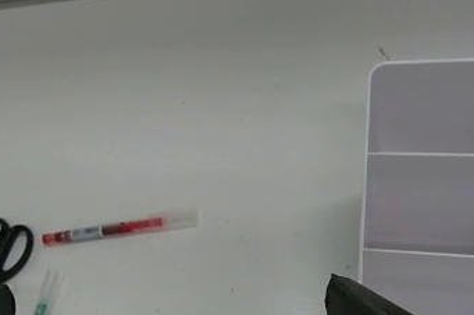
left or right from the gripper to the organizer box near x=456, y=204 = right
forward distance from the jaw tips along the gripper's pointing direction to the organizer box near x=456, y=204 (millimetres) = 138
